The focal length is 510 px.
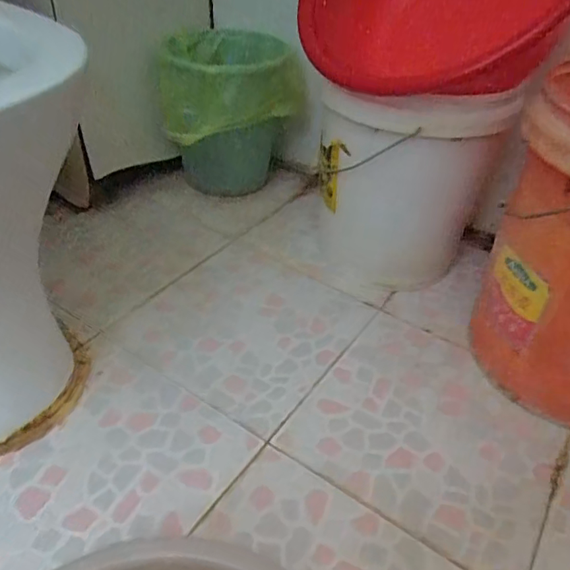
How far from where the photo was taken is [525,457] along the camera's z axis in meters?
0.618

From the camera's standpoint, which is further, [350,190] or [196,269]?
[196,269]

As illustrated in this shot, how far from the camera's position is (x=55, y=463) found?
0.562 m

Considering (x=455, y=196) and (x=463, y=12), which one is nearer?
(x=463, y=12)

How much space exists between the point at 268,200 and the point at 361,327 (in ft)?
1.306

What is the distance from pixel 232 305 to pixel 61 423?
0.301 metres

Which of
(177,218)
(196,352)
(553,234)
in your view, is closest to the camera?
(553,234)

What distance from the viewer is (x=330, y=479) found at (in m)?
0.567

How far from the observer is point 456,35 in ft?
1.546

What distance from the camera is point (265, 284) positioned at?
0.850 metres

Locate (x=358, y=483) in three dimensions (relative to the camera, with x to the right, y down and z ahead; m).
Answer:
(0.082, 0.222, 0.567)

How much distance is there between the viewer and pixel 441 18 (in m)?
0.429

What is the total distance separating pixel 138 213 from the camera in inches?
36.00

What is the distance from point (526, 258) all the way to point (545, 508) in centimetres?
27.7

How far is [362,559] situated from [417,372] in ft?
0.907

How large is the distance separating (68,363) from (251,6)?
78.3cm

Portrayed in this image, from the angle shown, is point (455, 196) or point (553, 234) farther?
point (455, 196)

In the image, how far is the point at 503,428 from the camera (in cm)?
65.3

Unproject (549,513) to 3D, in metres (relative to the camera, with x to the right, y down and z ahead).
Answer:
(0.291, 0.251, 0.558)

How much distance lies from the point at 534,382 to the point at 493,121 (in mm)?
335

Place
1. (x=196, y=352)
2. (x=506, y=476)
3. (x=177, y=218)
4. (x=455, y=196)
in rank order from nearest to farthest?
(x=506, y=476), (x=196, y=352), (x=455, y=196), (x=177, y=218)

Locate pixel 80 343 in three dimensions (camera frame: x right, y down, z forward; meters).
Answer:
(-0.281, 0.080, 0.700)

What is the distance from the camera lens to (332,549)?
51.5 cm
